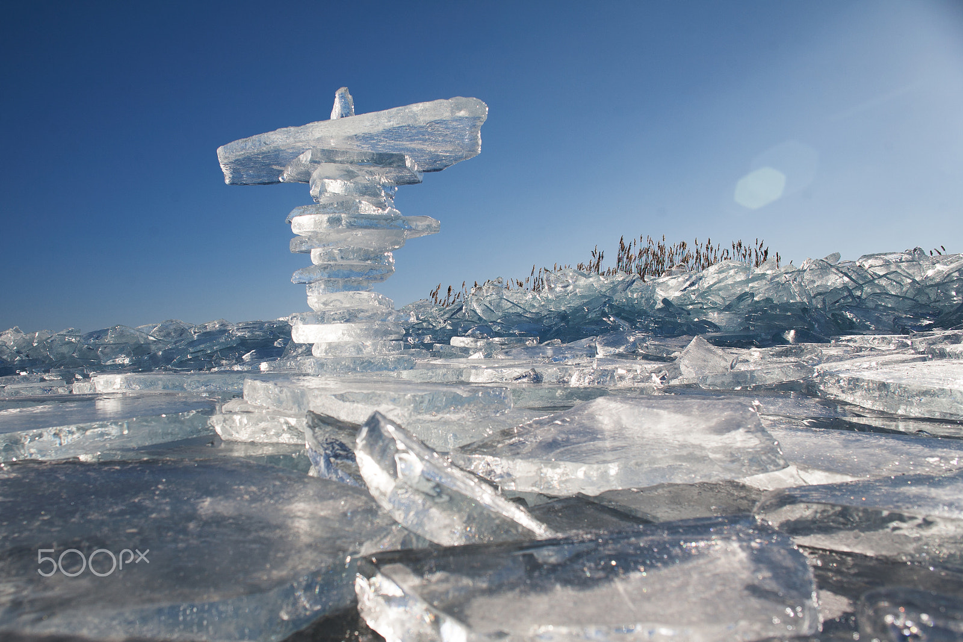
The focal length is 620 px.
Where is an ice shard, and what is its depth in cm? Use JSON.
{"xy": [627, 445], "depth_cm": 84.3}
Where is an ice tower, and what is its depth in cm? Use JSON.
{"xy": [356, 212], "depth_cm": 181.0}
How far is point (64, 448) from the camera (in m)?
0.987
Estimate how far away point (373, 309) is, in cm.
188.3
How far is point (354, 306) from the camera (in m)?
1.864
